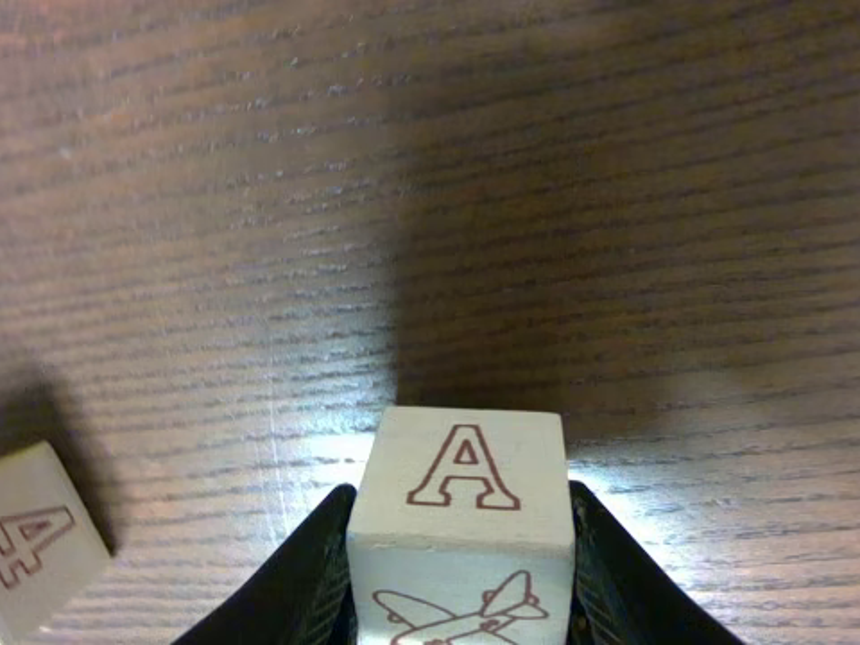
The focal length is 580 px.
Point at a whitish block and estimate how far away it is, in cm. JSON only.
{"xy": [461, 529], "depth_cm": 7.6}
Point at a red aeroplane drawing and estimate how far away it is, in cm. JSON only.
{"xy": [409, 608], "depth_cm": 7.9}
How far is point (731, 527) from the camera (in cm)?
10.6
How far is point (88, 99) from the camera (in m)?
0.11
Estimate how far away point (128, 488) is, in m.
0.12
